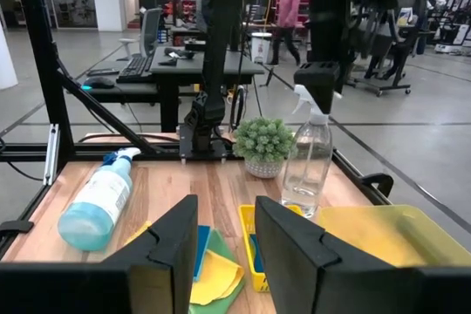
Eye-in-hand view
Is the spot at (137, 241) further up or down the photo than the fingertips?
In the photo, the spot at (137, 241) appears further down.
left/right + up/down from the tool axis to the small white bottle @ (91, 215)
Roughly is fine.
I'd say 0.19 m left and 0.19 m down.
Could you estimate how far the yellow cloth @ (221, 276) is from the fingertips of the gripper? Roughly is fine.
roughly 0.37 m
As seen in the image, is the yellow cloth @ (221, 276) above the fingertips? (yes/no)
No.
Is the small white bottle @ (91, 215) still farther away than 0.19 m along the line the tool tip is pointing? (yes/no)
Yes.
